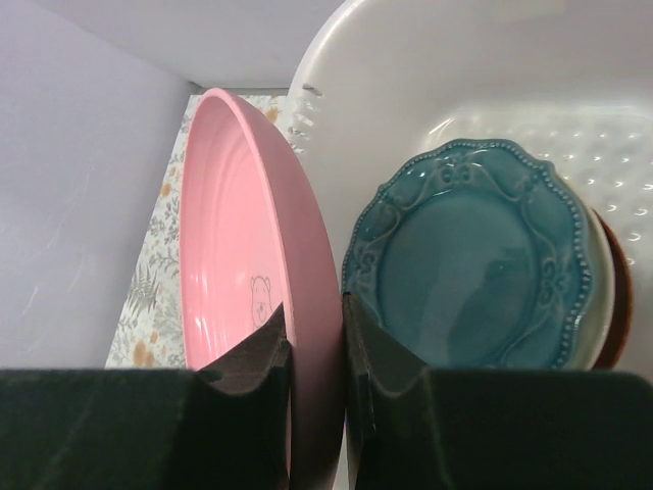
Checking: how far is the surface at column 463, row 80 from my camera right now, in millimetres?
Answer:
That's 315 millimetres.
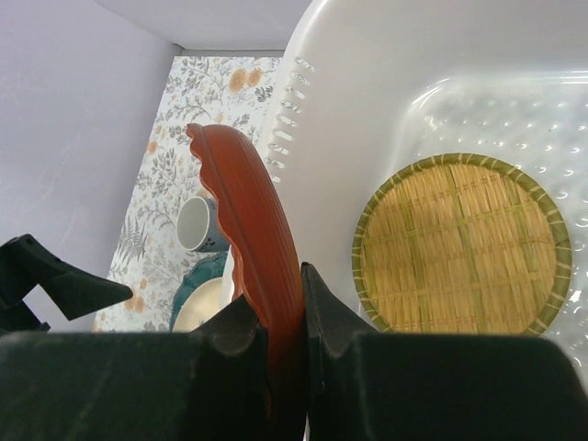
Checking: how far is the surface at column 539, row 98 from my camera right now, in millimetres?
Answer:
That's 296 millimetres.
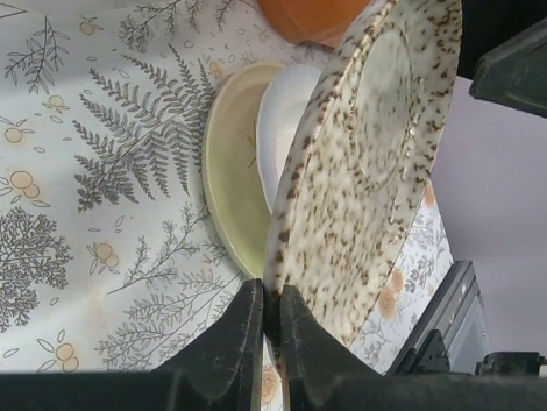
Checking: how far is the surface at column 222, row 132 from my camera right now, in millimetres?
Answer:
That's 352 millimetres.
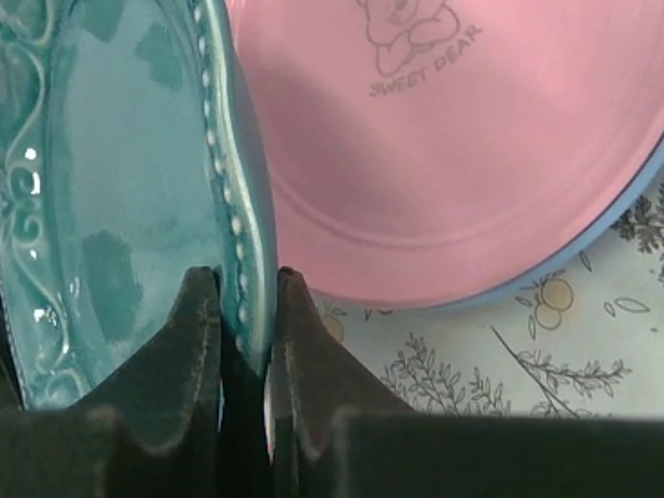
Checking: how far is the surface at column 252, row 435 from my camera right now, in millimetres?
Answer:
That's 109 millimetres.
